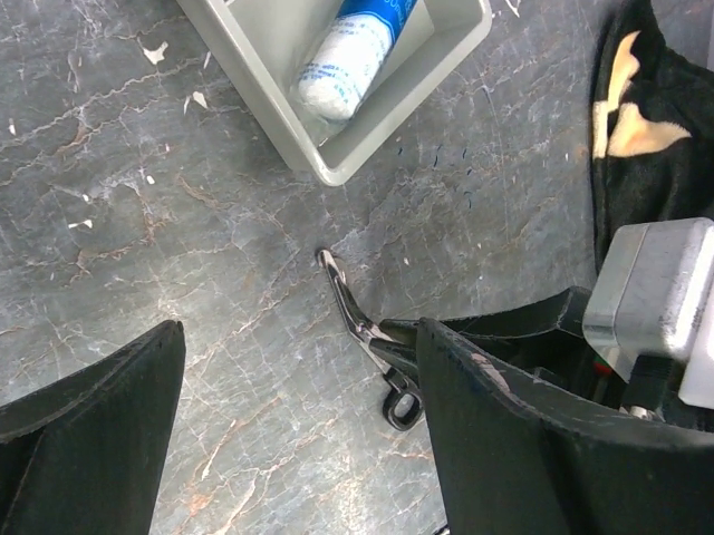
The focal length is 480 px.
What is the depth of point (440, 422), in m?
0.120
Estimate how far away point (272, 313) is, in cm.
25.4
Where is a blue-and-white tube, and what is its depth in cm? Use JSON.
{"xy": [337, 77], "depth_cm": 21.2}
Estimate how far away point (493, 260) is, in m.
0.354
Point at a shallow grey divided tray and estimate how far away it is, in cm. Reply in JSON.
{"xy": [262, 33], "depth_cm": 22.3}
